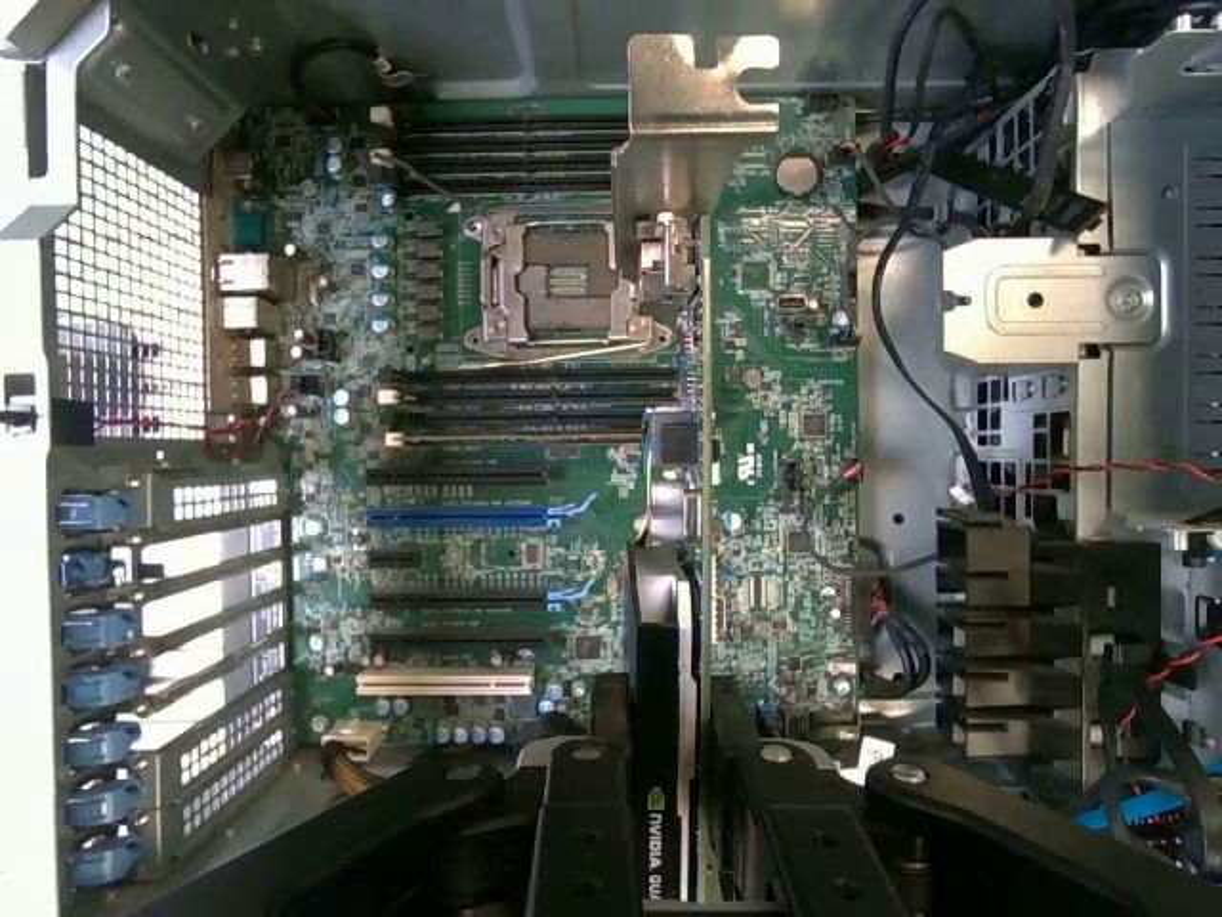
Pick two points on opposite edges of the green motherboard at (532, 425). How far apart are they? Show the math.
Actual size ~ 28.3 cm
Endpoints: (285, 431), (854, 418)
Size in pixels = sqrt((854 - 285)**2 + (431 - 418)**2) = 569 px
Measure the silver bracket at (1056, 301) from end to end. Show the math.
Actual size ~ 8.3 cm
Endpoints: (948, 301), (1161, 301)
Size in pixels = 1161 - 948 = 213 px
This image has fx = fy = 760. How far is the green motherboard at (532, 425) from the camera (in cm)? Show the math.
Distance = focal length * actual size / size in pixels = 760 * 28.3 / 569 = 37.8 cm
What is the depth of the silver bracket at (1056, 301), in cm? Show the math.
Distance = focal length * actual size / size in pixels = 760 * 8.3 / 213 = 29.6 cm
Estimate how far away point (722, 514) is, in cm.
37.3
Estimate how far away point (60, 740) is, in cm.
23.7
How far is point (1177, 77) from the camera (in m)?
0.269
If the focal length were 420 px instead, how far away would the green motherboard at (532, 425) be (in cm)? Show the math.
Distance = focal length * actual size / size in pixels = 420 * 28.3 / 569 = 20.9 cm
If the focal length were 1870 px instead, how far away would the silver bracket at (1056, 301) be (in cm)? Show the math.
Distance = focal length * actual size / size in pixels = 1870 * 8.3 / 213 = 72.9 cm
